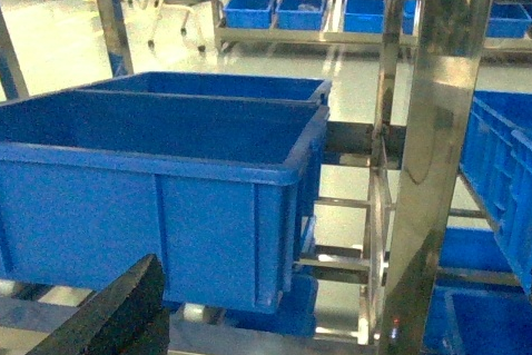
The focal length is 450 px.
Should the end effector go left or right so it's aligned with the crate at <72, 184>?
left
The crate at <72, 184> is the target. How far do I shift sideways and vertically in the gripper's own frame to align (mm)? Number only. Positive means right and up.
-255, -174
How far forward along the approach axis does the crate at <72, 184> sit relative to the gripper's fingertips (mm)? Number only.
312
